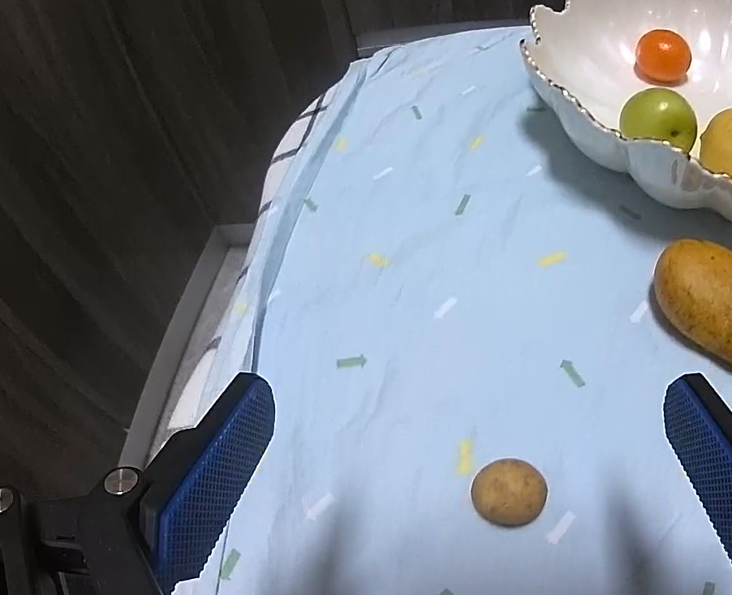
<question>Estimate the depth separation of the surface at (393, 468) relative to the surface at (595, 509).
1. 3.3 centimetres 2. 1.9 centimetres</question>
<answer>1.</answer>
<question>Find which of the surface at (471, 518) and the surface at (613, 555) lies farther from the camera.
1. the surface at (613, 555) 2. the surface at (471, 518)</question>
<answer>2.</answer>
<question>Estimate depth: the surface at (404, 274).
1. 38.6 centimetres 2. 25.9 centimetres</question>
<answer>2.</answer>
